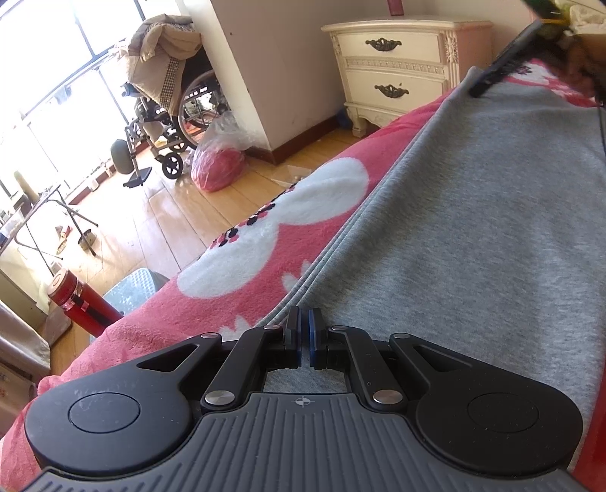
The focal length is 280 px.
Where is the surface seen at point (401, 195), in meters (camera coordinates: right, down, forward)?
(0.070, -0.039, 0.194)

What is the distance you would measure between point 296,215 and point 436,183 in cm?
11.6

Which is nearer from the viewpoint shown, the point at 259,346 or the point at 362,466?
the point at 362,466

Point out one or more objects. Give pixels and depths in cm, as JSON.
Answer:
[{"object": "red bottle", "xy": [75, 299], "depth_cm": 37.8}, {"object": "pink blanket", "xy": [265, 242], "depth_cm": 21.9}, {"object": "wheelchair", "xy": [172, 166], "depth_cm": 149.2}, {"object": "grey garment", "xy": [474, 234], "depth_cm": 16.6}, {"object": "floor", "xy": [171, 212], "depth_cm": 131.8}]

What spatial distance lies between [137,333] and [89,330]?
371mm

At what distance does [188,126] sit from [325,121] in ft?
3.134

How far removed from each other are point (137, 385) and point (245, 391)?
29 millimetres

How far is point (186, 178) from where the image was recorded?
1.507 meters

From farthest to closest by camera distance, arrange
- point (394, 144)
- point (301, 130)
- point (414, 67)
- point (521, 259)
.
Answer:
point (301, 130) > point (414, 67) > point (394, 144) > point (521, 259)

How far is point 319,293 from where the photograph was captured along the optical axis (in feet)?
0.522

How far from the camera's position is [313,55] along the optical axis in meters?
1.067

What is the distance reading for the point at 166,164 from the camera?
146.5cm

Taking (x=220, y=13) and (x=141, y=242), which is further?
(x=141, y=242)

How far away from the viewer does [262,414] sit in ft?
0.178

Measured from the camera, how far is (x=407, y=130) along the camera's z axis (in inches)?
11.09

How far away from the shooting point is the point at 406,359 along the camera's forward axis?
7.8 centimetres

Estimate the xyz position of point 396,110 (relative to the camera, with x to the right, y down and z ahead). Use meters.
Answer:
(0.351, -0.529, 0.956)

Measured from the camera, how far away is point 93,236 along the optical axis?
1.426 meters
